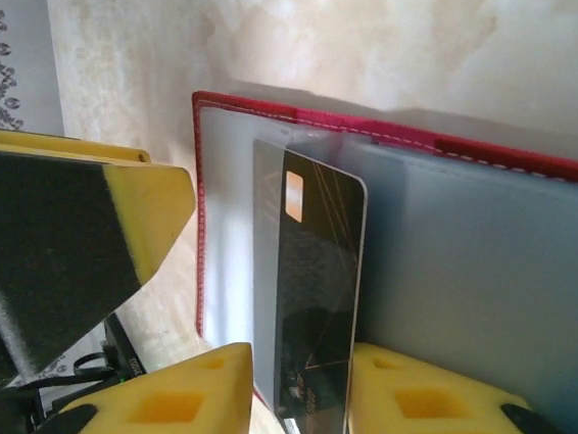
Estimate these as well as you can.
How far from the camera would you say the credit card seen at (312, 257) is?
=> 9cm
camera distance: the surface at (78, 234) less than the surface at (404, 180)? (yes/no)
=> no
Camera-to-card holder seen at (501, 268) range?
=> 7cm
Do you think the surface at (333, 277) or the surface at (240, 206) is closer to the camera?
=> the surface at (333, 277)
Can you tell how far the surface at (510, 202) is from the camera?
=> 6cm
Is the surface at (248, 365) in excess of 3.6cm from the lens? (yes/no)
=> yes
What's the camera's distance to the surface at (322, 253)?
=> 9cm
